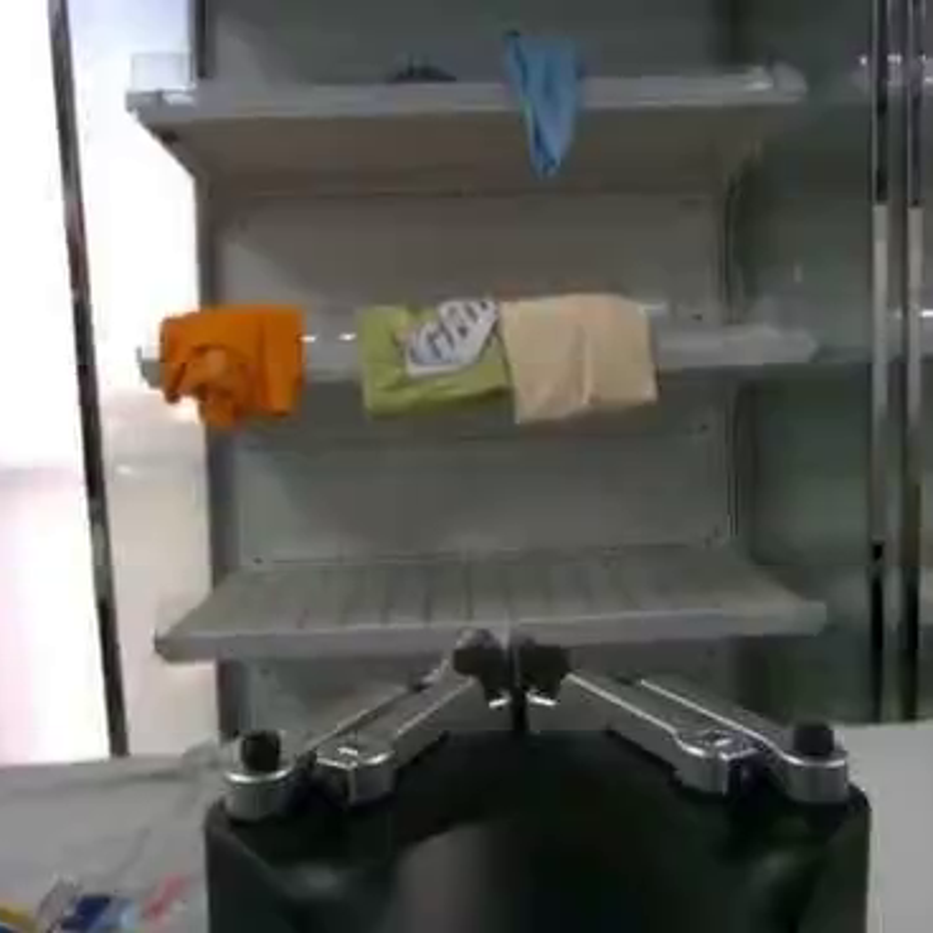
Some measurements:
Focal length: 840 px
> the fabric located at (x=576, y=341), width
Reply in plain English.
Just about 18.3 cm.
